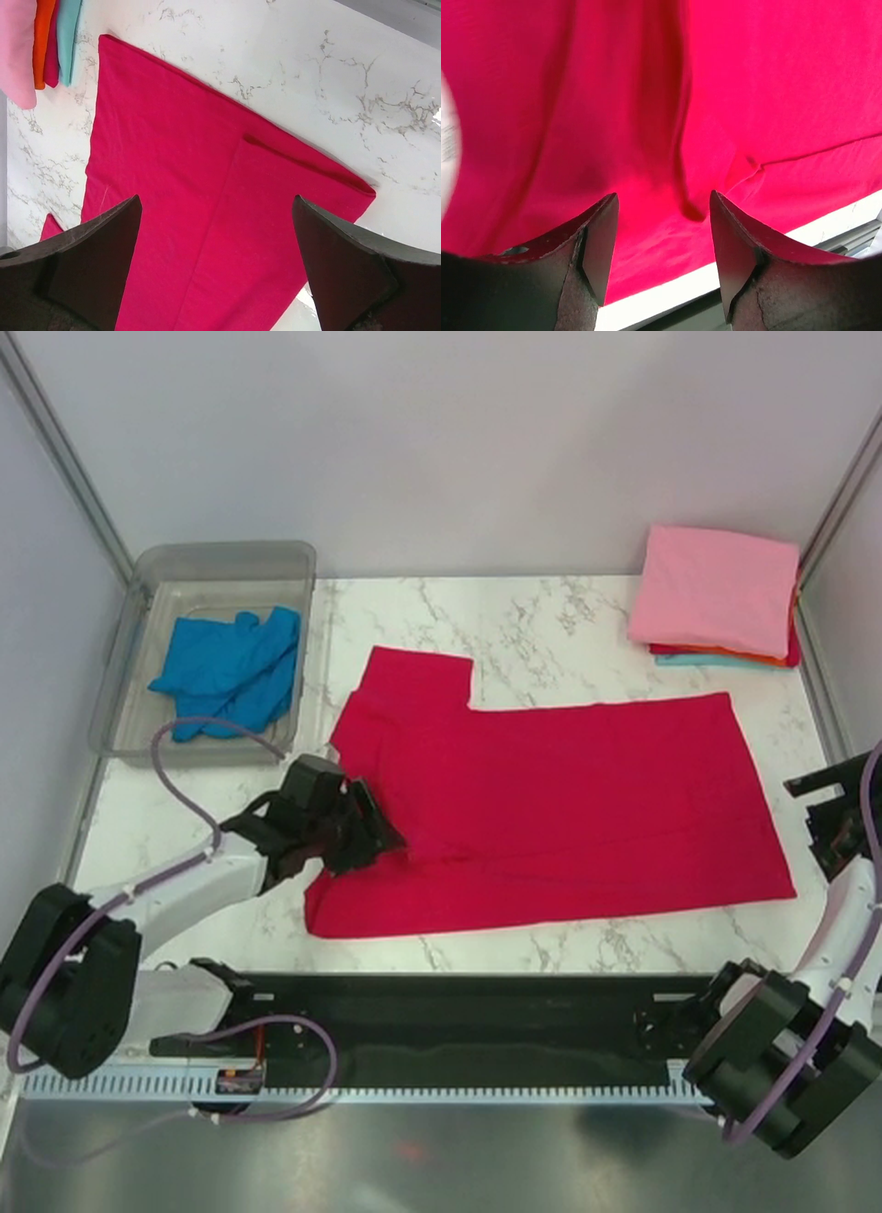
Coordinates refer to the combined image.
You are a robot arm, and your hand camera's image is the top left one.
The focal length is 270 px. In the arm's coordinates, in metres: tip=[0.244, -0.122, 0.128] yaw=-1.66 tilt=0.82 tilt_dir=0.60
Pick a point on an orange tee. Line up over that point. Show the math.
Orange tee: pixel (43, 35)
Where the gripper would land: (288, 162)
Offset right in the image ≈ -0.299 m
Offset up in the image ≈ 0.132 m
Image right, in the arm's axes = (cos(yaw), sin(yaw)) = (cos(-1.66), sin(-1.66)) = (-0.089, -0.996)
Image up, in the arm's axes = (-sin(yaw), cos(yaw)) = (0.996, -0.089)
Move = offset right × image right + offset up × image up = -0.299 × (-0.089, -0.996) + 0.132 × (0.996, -0.089) = (0.158, 0.286) m
Target = tip + move = (0.244, -0.122) + (0.158, 0.286) = (0.402, 0.164) m
Distance to move = √(0.158² + 0.286²) = 0.327 m
Lined up already (within 0.02 m)? 0.327 ≥ 0.02, so no
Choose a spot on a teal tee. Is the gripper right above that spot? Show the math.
Teal tee: pixel (68, 27)
Where the gripper would land: (288, 162)
Offset right in the image ≈ -0.297 m
Offset up in the image ≈ 0.145 m
Image right, in the arm's axes = (cos(yaw), sin(yaw)) = (cos(-1.66), sin(-1.66)) = (-0.089, -0.996)
Image up, in the arm's axes = (-sin(yaw), cos(yaw)) = (0.996, -0.089)
Move = offset right × image right + offset up × image up = -0.297 × (-0.089, -0.996) + 0.145 × (0.996, -0.089) = (0.171, 0.283) m
Target = tip + move = (0.244, -0.122) + (0.171, 0.283) = (0.415, 0.161) m
Distance to move = √(0.171² + 0.283²) = 0.331 m
Lined up (within 0.02 m)? 0.331 ≥ 0.02, so no
